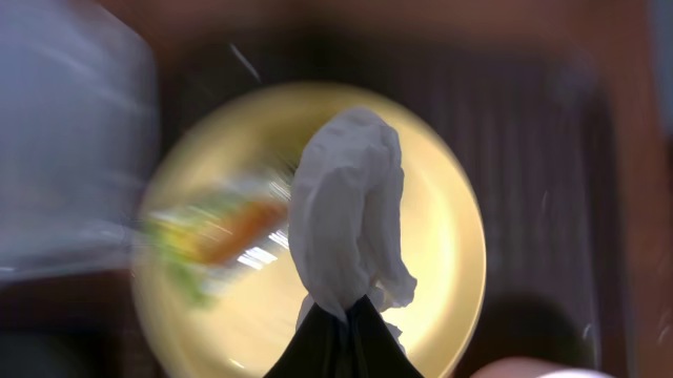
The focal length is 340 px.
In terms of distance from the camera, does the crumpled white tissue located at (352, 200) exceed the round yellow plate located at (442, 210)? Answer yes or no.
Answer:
no
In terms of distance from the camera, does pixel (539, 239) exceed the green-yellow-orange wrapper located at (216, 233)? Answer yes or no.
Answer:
yes
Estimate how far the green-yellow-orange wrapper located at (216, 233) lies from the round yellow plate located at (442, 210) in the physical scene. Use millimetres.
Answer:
I get 123 millimetres.
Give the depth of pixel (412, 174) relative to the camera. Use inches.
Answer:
7.5 inches from the camera.
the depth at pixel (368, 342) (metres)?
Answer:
0.065 metres, roughly.
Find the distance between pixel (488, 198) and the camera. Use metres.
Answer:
Roughly 0.210 metres.
